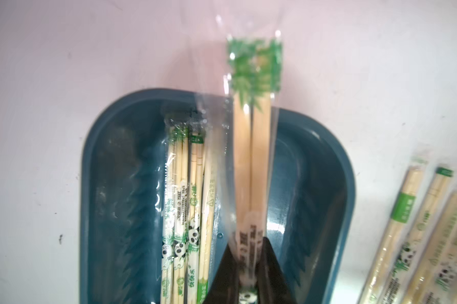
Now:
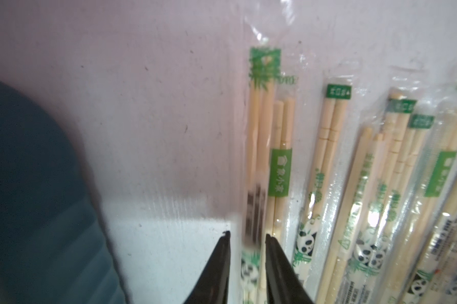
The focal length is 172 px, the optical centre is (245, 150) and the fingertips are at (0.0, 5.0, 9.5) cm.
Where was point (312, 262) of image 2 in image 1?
[408, 271]
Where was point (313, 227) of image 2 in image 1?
[415, 246]
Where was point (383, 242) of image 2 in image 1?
[455, 267]
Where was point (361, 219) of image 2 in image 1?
[447, 247]
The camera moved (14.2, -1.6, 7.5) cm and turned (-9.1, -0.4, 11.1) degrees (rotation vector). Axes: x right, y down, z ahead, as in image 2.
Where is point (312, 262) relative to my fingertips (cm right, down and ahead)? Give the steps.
Same point in image 1: (408, 271)
Lens distortion: small
Corrected for the turn = (408, 271) rotated by (9.1, 0.4, -11.1) degrees = (414, 205)
Parallax in x = 414 - 312 = 102 px
Pixels from centre = 414 - 245 = 169 px
Depth = (focal length × move right - pixels from centre × move ahead) / parallax = (172 × 14.2 - 169 × 7.5) / 102 = (2442.4 - 1267.5) / 102 = 1174.9 / 102 = 11.5 cm
Right of the camera ≈ 4.5 cm
Down from the camera ≈ 7.1 cm
From the fingertips = (right, down, depth) - fingertips = (4.5, 7.1, 11.5) - (0.0, 5.0, 9.5) = (4.5, 2.1, 2.0) cm
If I closed now, would that point be between the fingertips? no
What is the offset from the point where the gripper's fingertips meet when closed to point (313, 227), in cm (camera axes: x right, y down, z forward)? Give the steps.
Same point in image 1: (415, 246)
Lens distortion: small
Corrected for the turn = (415, 246) rotated by (9.1, 0.4, -11.1) degrees = (420, 182)
Parallax in x = 420 - 313 = 107 px
Pixels from centre = 420 - 245 = 175 px
Depth = (focal length × move right - pixels from centre × move ahead) / parallax = (172 × 14.2 - 175 × 7.5) / 107 = (2442.4 - 1312.5) / 107 = 1129.9 / 107 = 10.6 cm
Right of the camera ≈ 4.2 cm
Down from the camera ≈ 4.5 cm
From the fingertips = (right, down, depth) - fingertips = (4.2, 4.5, 10.6) - (0.0, 5.0, 9.5) = (4.2, -0.5, 1.1) cm
If I closed now, would that point be between the fingertips? maybe
